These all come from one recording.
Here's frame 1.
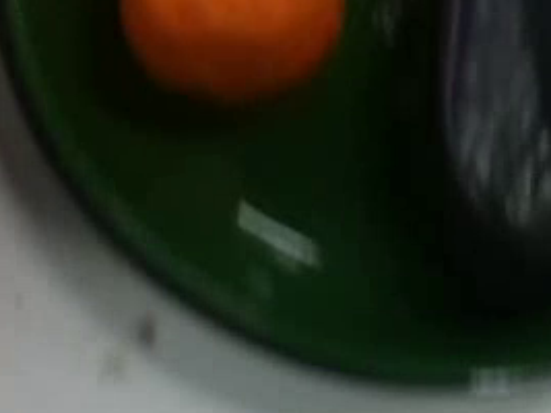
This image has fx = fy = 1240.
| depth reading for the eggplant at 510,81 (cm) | 28.7 |
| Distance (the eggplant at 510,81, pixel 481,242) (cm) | 3.8 |
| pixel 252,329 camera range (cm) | 28.8 |
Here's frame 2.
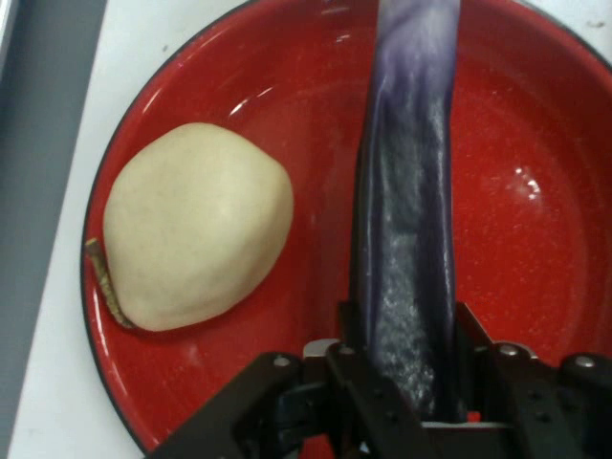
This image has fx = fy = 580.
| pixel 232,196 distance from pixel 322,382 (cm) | 10.3 |
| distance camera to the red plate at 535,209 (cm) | 25.5 |
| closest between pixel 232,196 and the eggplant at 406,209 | eggplant at 406,209 |
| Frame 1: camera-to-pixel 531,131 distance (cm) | 28.5 |
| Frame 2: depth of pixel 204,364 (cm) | 26.8 |
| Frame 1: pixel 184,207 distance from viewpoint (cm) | 31.1 |
